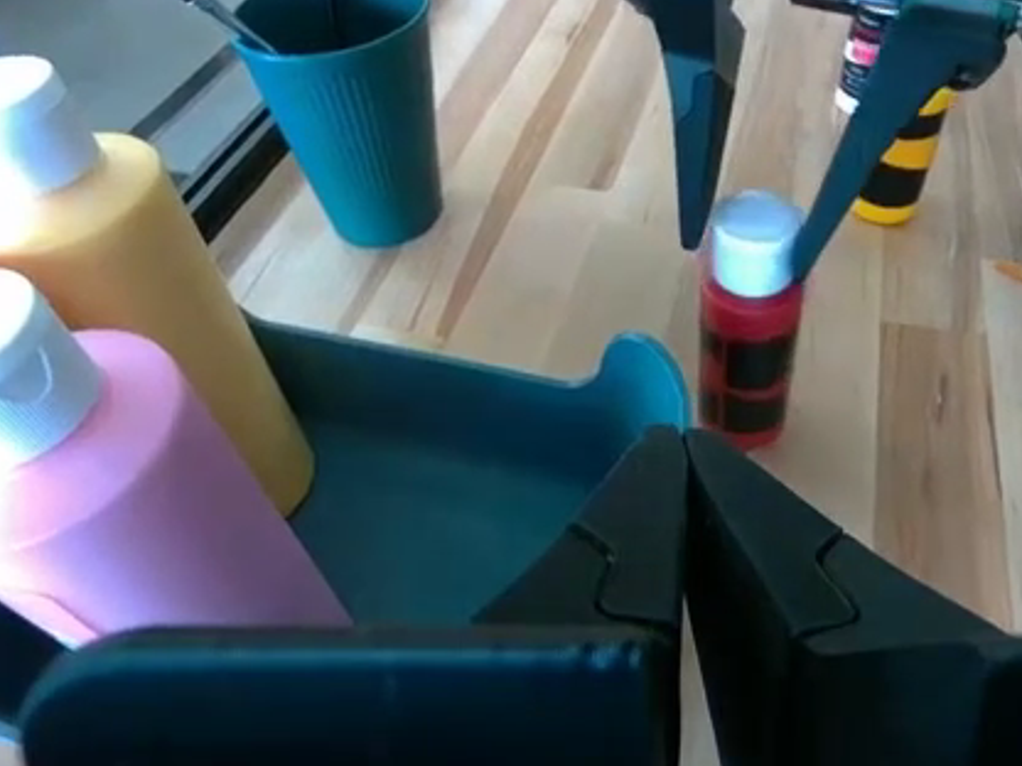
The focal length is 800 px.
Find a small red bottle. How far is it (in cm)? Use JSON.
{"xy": [748, 281], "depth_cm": 24.4}
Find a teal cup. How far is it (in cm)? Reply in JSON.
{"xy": [345, 79], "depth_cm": 30.7}
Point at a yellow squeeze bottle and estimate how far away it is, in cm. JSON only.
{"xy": [67, 212], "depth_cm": 18.2}
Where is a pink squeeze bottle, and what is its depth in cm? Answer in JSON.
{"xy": [77, 489], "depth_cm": 13.5}
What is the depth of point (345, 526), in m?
0.279
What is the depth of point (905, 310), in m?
0.343
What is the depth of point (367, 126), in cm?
32.7
